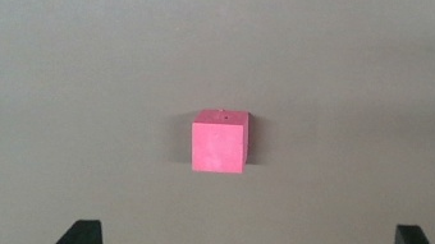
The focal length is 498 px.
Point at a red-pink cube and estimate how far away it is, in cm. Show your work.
Position in the image: (221, 140)
Endpoints: (218, 171), (221, 110)
Apparent size = √((221 - 218)² + (171 - 110)²) = 61 px
True size ≈ 7.5 cm
Distance = focal length × true size / apparent size = 498 × 7.5 / 61 = 61.2 cm
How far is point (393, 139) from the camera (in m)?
0.629
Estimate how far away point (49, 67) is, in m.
0.629
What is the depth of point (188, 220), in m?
0.655
